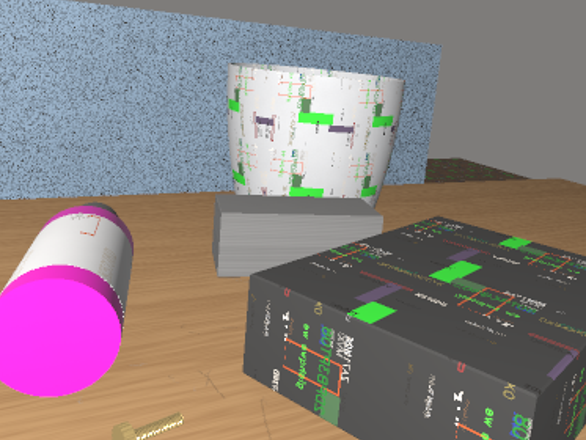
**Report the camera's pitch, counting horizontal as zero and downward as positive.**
16 degrees

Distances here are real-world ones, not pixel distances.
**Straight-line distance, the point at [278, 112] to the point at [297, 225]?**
4 in

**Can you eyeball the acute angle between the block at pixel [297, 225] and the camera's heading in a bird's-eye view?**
77 degrees

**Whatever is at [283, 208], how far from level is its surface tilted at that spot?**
1 degree

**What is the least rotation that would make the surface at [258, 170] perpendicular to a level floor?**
10 degrees

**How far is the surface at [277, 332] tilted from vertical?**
0 degrees

